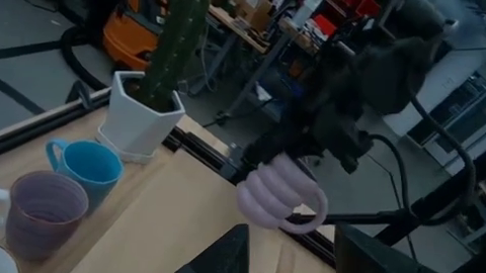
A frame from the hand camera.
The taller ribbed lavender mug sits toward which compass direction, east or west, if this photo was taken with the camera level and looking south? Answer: East.
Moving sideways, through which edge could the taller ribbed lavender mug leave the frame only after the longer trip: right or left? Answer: Right.
